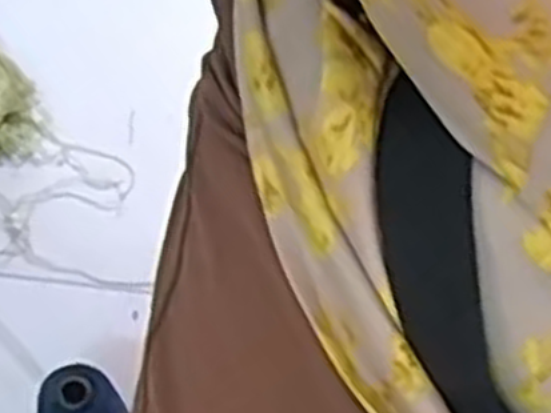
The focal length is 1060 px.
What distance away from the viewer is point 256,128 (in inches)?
14.63

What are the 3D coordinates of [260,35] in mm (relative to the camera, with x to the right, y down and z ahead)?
(-6, -59, 369)

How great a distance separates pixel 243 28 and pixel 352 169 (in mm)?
80

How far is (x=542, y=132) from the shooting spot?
9.30 inches

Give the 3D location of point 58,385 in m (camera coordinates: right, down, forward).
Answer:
(-0.152, 0.126, 0.723)

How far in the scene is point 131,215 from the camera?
0.906 meters

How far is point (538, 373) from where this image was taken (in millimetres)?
309

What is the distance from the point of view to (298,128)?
34.8cm

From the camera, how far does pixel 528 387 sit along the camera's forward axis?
31.1 cm

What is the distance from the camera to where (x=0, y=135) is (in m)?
0.916

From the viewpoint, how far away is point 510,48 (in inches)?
8.95

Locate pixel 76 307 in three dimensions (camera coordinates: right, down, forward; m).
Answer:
(-0.166, 0.084, 0.866)

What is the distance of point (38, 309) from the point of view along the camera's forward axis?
0.861 metres
